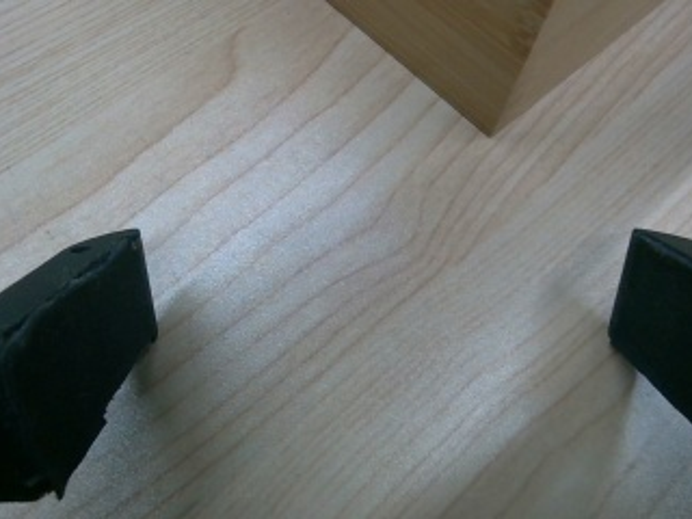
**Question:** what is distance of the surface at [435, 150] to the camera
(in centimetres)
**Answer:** 11.6cm.

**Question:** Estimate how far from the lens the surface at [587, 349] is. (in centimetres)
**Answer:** 9.7cm.

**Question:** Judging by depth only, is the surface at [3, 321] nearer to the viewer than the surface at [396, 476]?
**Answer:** Yep.

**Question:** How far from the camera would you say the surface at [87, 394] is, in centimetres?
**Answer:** 6.9cm.

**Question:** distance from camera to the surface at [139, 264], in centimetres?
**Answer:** 8.3cm.

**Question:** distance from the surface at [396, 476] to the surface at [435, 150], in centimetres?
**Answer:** 7.4cm.

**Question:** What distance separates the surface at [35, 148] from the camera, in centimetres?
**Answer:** 11.7cm.

